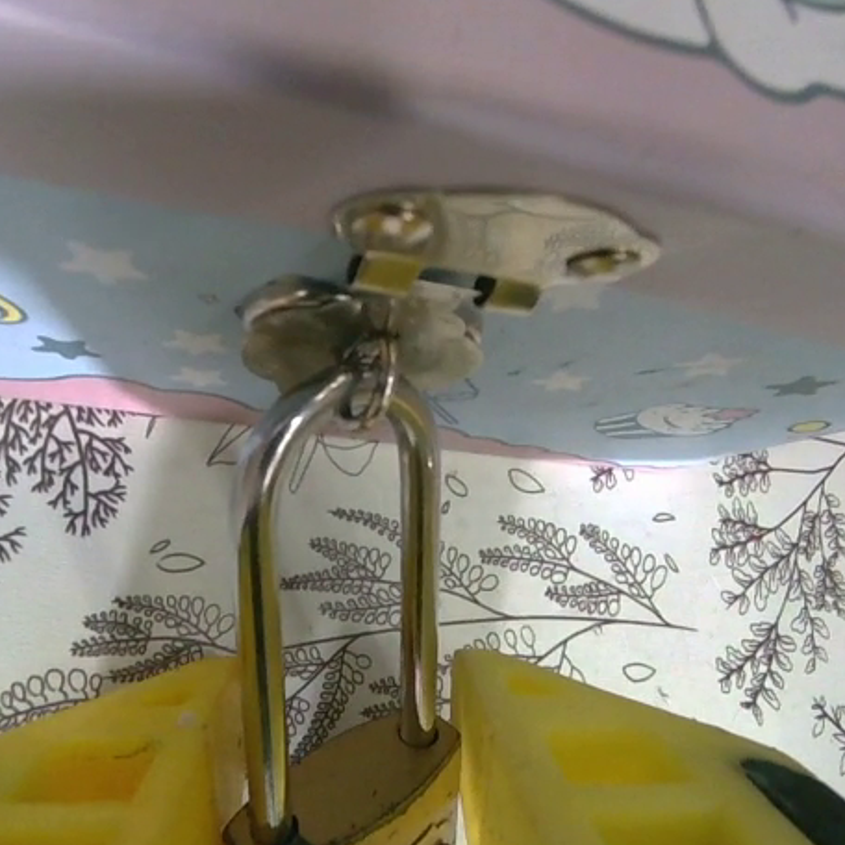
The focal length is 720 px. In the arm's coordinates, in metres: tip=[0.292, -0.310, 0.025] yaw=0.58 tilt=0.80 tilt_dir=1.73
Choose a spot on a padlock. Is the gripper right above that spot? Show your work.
Padlock: pixel (340, 805)
Where the gripper would land: (327, 684)
Offset right in the picture ≈ -0.005 m
Offset up in the picture ≈ -0.013 m
Picture right, in the arm's axes = (cos(yaw), sin(yaw)) = (cos(0.58), sin(0.58)) = (0.836, 0.548)
Picture up, in the arm's axes = (-sin(yaw), cos(yaw)) = (-0.548, 0.836)
Move = offset right × picture right + offset up × picture up = -0.005 × (0.836, 0.548) + (-0.013) × (-0.548, 0.836) = (0.003, -0.014) m
New position = tip + move = (0.292, -0.310) + (0.003, -0.014) = (0.295, -0.324) m
Distance to move = √(0.003² + (-0.014)²) = 0.014 m
Lined up (within 0.02 m)? 0.014 < 0.02, so yes
